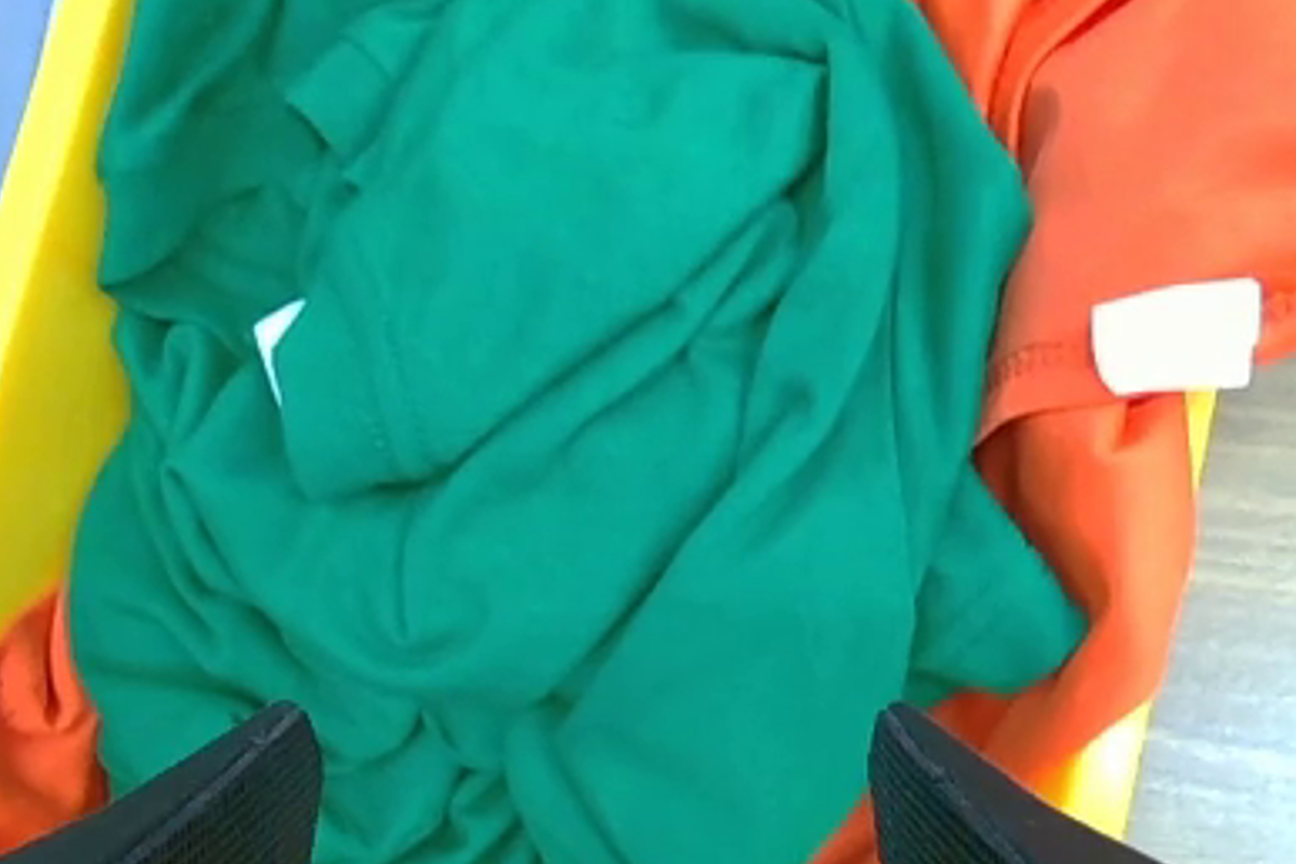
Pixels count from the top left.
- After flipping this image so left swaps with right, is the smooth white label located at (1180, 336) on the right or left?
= left
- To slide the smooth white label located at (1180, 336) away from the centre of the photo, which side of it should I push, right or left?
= left
